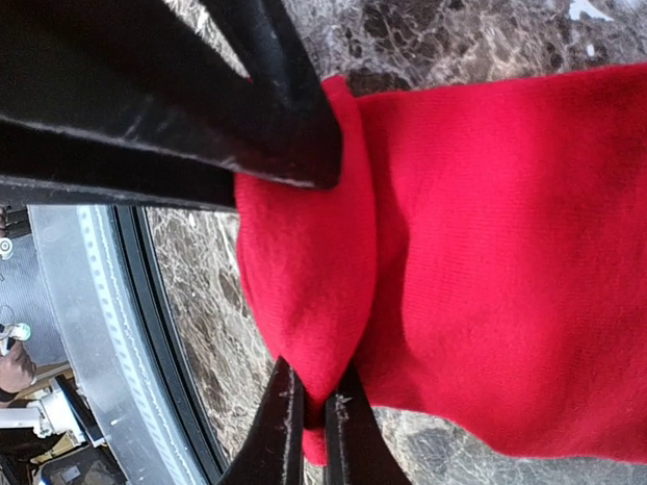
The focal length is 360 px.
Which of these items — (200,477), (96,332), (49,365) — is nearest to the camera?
(200,477)

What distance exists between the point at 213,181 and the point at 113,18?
0.131ft

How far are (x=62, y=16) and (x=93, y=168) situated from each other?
0.082ft

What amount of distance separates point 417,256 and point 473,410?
0.039m

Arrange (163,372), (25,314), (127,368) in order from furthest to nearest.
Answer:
(25,314) > (127,368) > (163,372)

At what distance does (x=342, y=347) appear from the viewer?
69mm

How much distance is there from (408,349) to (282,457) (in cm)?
4.2

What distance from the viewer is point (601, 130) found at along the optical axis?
4.6cm

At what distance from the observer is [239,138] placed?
42mm

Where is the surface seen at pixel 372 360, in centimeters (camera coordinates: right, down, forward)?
(1.2, 2.9, 8.3)

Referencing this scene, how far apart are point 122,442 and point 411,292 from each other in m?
0.511

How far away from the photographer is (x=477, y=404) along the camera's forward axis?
71mm

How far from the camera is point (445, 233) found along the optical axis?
68 mm

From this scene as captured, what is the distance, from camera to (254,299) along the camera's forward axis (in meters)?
0.071

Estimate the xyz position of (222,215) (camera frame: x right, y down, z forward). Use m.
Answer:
(-0.036, -0.009, 0.121)

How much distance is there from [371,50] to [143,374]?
23.0 cm

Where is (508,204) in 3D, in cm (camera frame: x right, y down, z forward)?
(3.4, -0.7, 5.9)

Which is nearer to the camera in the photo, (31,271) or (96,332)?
(96,332)

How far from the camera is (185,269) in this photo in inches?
5.71

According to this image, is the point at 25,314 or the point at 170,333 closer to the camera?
the point at 170,333

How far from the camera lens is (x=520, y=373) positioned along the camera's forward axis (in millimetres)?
62

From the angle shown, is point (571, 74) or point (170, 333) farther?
point (170, 333)

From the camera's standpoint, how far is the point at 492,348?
66 mm
